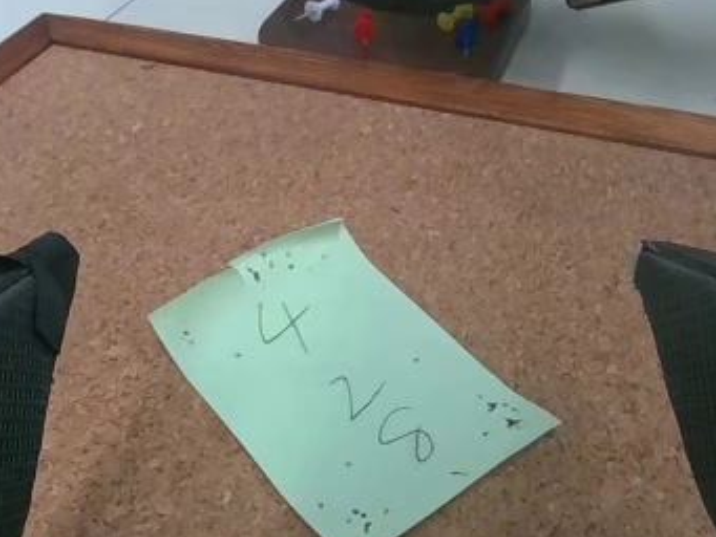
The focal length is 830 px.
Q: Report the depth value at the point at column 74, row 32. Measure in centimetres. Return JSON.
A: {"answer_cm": 28.9}
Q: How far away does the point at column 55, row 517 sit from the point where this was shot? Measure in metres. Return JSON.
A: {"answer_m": 0.152}
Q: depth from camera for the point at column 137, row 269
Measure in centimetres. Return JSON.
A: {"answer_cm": 20.0}
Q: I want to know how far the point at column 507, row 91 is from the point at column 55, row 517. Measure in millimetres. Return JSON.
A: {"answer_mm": 169}
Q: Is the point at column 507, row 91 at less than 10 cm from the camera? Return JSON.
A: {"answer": false}
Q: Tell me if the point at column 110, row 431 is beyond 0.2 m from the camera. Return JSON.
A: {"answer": false}
